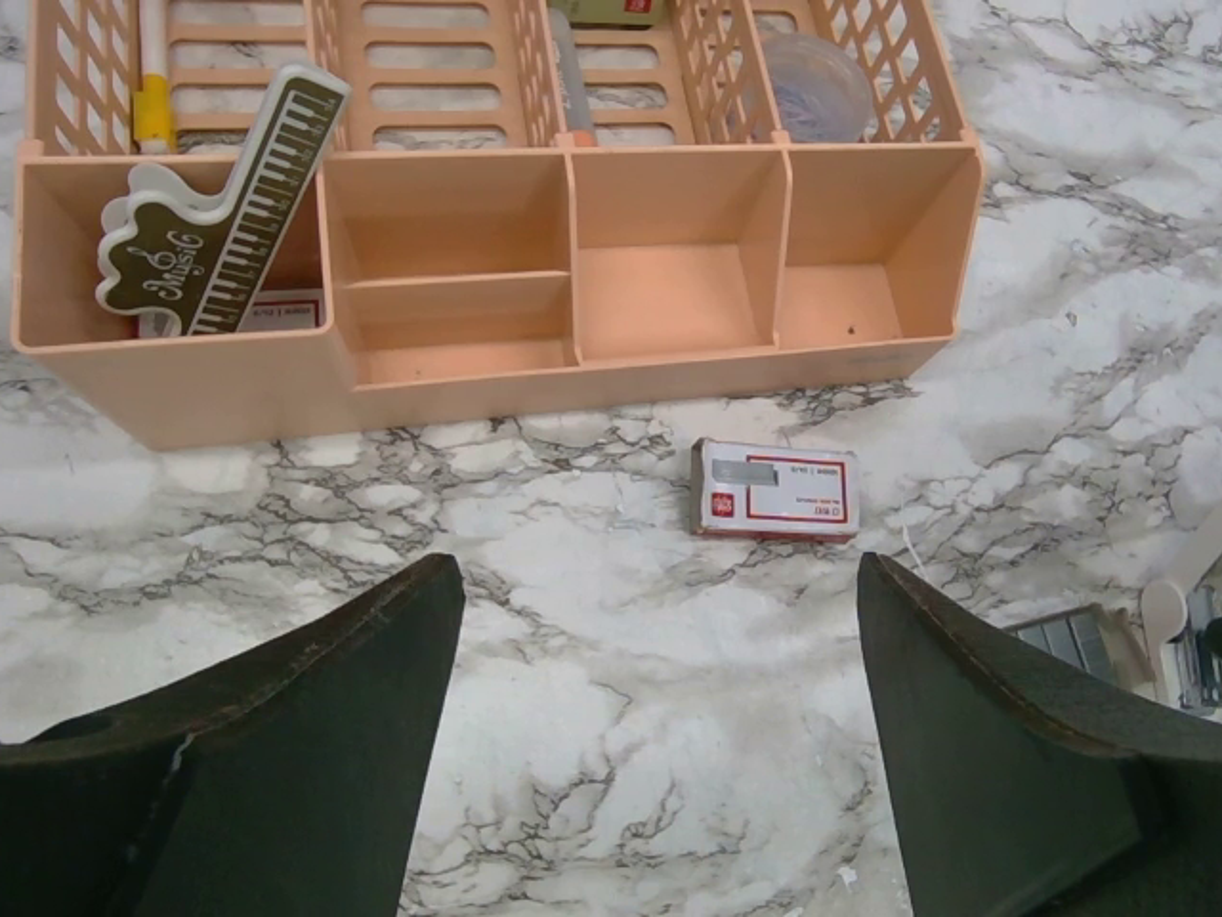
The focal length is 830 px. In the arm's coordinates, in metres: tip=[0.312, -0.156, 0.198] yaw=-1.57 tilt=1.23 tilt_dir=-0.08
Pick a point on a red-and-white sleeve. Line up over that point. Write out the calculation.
Red-and-white sleeve: at (774, 490)
Going straight down, the gripper lands at: (568, 678)
Gap right in the picture ≈ 0.079 m
Gap up in the picture ≈ 0.075 m
Picture right, in the arm's axes = (cos(yaw), sin(yaw)) = (cos(-1.57), sin(-1.57)) = (0.001, -1.000)
Picture up, in the arm's axes = (-sin(yaw), cos(yaw)) = (1.000, 0.001)
Move = gap right · picture right + gap up · picture up = 0.079 · (0.001, -1.000) + 0.075 · (1.000, 0.001) = (0.075, -0.079) m
Goal = tip + move = (0.312, -0.156) + (0.075, -0.079) = (0.387, -0.235) m
Length of the move = √(0.075² + (-0.079)²) = 0.109 m
Lined up before moving (within 0.02 m)? 0.109 ≥ 0.02, so no
